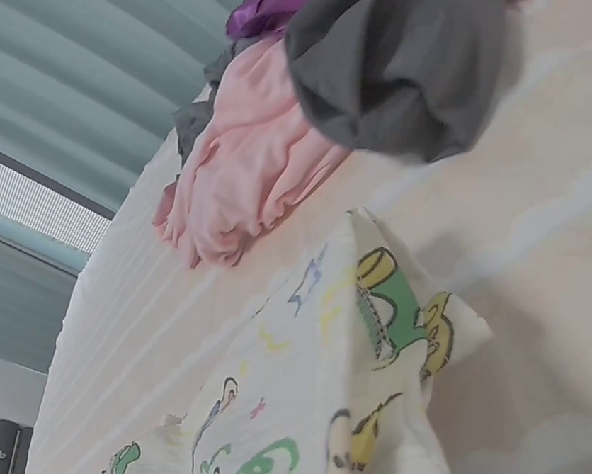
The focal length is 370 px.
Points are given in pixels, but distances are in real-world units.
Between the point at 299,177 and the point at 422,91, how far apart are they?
0.386 feet

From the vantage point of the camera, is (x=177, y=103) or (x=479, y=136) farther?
(x=177, y=103)

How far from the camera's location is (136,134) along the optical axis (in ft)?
5.085

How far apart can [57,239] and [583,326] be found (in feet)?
7.297

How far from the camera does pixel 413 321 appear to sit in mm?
101

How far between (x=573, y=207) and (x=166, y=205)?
40.9cm

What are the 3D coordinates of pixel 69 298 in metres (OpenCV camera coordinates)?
(-1.366, 0.307, 1.977)

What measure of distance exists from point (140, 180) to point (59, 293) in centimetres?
119.3

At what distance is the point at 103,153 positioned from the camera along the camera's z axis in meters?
1.575

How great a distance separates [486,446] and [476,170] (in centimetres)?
12.6

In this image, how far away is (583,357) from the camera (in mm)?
94

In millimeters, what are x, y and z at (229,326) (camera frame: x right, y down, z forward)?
(-51, 66, 269)

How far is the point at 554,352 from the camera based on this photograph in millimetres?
102

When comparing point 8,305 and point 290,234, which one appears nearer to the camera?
point 290,234

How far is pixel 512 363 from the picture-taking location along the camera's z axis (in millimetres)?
111

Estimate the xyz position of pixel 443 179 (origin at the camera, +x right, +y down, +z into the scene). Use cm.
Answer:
(7.5, -3.1, 18.5)

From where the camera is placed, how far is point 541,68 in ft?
0.570

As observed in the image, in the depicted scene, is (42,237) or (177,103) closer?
(177,103)

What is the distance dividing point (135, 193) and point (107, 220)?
0.771 meters

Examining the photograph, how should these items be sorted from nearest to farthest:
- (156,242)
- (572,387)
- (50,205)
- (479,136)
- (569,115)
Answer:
(572,387)
(569,115)
(479,136)
(156,242)
(50,205)

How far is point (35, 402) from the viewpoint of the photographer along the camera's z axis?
211.4cm

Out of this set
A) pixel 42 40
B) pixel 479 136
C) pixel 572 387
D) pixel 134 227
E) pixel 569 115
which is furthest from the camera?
pixel 42 40

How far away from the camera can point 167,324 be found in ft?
1.213
